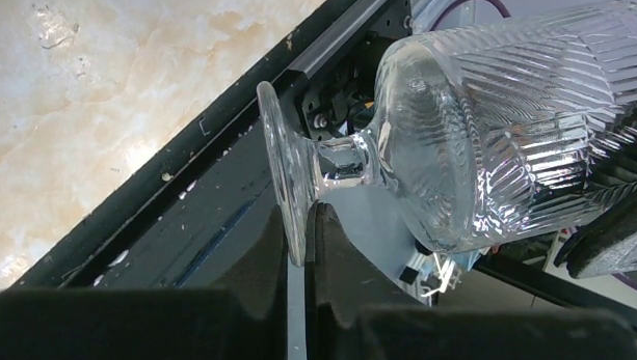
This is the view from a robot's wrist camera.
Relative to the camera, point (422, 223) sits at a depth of 129 mm.
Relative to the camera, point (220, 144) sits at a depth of 340 mm.
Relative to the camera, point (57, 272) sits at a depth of 263 mm.
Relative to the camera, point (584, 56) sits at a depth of 116 mm.
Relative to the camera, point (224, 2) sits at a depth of 289 mm.
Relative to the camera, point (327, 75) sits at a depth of 402 mm.
